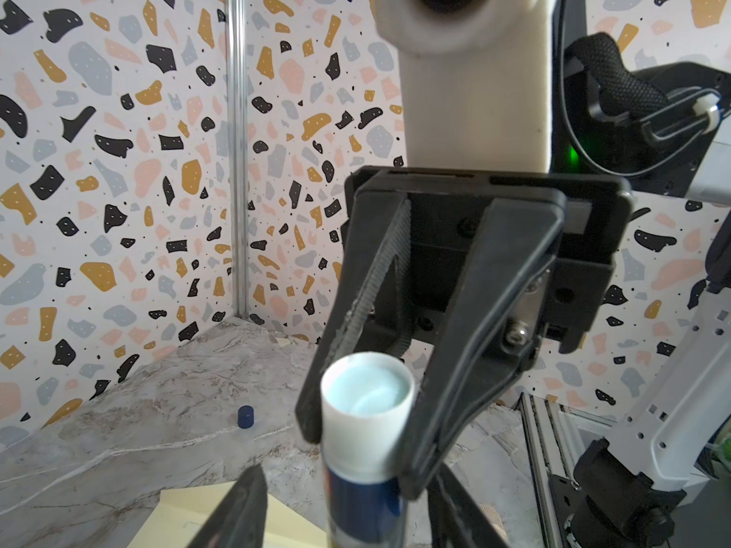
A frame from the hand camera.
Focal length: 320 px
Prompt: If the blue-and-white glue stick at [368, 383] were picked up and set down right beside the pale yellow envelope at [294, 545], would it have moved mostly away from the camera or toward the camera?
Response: Away from the camera

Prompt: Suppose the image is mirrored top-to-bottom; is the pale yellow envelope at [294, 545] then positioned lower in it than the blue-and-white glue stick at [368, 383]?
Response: No

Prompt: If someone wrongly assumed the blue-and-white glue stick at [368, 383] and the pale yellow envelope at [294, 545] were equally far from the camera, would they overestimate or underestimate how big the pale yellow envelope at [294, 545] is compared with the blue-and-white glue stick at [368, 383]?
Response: Underestimate

